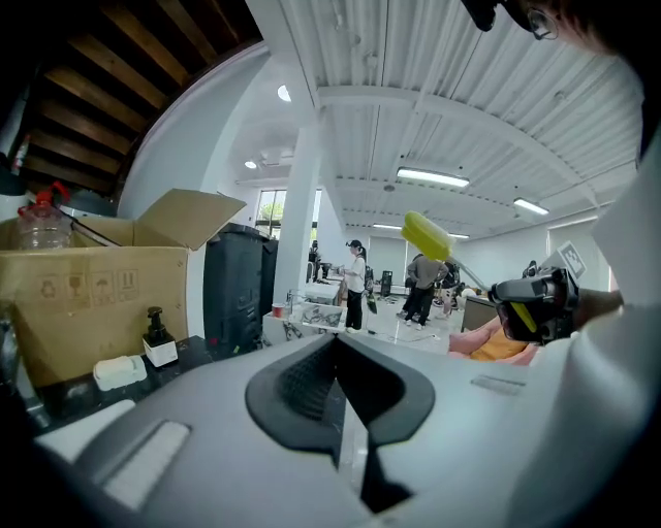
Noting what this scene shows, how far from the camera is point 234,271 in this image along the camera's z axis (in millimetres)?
870

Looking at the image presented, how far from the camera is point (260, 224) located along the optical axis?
13.537ft

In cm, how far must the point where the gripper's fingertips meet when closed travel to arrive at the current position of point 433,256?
18.8

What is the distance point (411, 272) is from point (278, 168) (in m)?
3.45

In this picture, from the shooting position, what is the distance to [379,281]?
415.8 cm

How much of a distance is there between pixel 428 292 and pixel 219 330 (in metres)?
3.10

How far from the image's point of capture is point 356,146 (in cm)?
196.0

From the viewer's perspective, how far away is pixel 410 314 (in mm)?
2824

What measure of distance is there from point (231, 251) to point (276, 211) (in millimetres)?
3580

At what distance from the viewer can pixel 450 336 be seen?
44.09 inches

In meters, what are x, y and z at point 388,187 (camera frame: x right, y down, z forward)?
(0.941, -1.176, 2.368)

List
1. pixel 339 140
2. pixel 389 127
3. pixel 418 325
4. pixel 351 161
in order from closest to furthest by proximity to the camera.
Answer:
1. pixel 389 127
2. pixel 339 140
3. pixel 351 161
4. pixel 418 325

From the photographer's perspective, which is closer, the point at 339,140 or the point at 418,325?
the point at 339,140

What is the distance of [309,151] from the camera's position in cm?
135.7

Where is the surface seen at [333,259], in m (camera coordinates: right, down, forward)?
(0.028, 0.038, 4.123)

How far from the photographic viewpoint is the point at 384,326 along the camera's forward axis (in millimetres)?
2730

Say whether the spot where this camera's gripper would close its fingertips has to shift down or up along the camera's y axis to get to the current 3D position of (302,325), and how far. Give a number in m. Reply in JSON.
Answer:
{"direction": "down", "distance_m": 0.296}

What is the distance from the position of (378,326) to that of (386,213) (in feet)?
9.13

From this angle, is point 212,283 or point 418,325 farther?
point 418,325

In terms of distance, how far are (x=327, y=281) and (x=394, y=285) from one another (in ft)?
7.55

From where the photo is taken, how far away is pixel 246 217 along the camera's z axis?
158.11 inches

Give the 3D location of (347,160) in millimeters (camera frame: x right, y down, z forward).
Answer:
(255, -1610, 2311)

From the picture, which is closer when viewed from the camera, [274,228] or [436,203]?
[436,203]

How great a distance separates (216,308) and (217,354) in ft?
1.86

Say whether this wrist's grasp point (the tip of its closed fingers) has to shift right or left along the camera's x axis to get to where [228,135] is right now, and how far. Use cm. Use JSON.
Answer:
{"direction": "left", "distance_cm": 54.3}

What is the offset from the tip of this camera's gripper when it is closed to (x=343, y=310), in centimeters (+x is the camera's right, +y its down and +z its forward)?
(7.2, 32.2, 95.1)

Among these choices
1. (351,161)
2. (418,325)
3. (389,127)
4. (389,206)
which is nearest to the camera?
(389,127)
